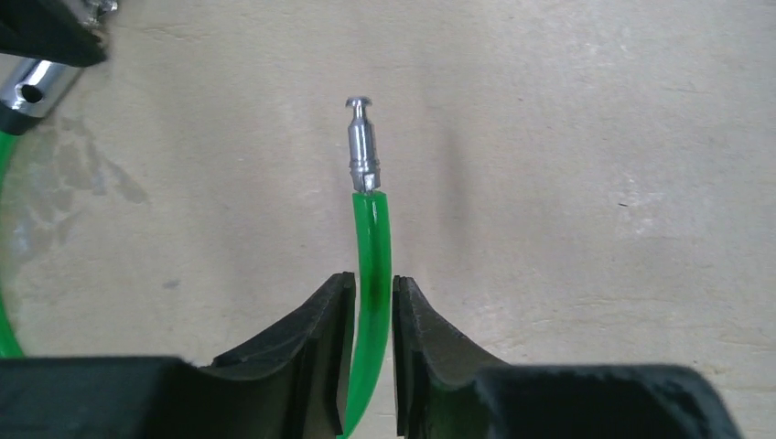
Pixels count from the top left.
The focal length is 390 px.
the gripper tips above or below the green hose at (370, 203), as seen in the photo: below
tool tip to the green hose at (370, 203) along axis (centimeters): 1.7
